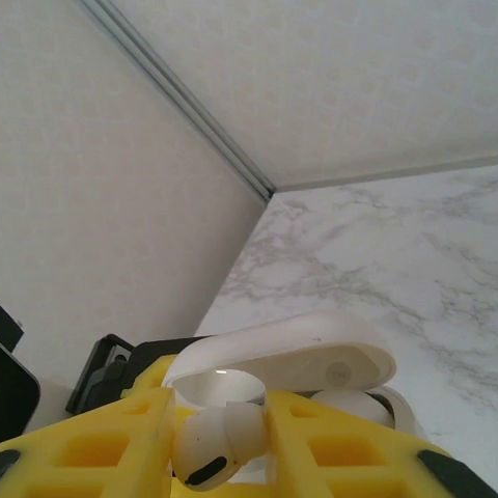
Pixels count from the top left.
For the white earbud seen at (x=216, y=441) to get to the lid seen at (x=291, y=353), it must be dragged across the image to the right.
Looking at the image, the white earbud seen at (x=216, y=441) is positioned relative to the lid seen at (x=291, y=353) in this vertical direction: down.
